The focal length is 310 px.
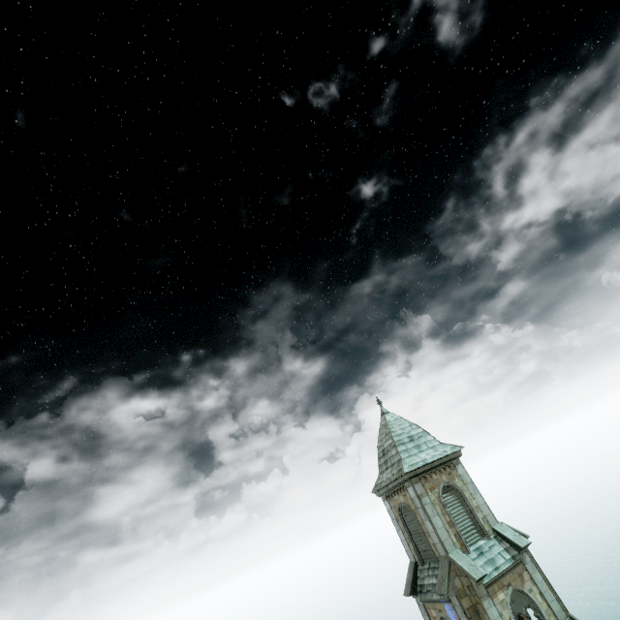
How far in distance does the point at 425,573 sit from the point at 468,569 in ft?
13.6

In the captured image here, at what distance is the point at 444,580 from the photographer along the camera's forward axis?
18219 mm

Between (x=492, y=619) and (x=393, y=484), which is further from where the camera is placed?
(x=393, y=484)

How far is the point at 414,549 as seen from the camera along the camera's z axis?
2214cm

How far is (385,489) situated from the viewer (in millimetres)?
24047

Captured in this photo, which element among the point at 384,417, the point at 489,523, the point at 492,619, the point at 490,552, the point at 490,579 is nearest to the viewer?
the point at 492,619

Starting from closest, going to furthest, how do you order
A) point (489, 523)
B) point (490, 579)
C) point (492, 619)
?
point (492, 619), point (490, 579), point (489, 523)

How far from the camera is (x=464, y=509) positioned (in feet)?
69.8

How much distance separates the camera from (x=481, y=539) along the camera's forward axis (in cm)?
2028

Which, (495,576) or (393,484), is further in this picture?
(393,484)

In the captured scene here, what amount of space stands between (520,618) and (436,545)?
27.9 feet

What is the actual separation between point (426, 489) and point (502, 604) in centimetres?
637

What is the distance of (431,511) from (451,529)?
1.50m

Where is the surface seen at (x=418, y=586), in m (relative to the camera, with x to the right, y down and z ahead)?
(7.36, 18.83, 21.11)

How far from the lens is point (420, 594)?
20.5 metres

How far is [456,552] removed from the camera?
755 inches

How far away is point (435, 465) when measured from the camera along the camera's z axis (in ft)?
73.8

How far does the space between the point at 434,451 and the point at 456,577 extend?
23.8ft

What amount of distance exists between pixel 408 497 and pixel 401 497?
0.87 m

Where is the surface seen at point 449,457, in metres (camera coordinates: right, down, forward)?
(10.48, 11.07, 23.22)

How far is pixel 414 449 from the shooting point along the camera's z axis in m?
23.8

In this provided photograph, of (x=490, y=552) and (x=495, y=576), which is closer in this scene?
(x=495, y=576)

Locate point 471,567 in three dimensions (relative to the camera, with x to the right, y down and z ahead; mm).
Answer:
(9423, 15025, 18109)
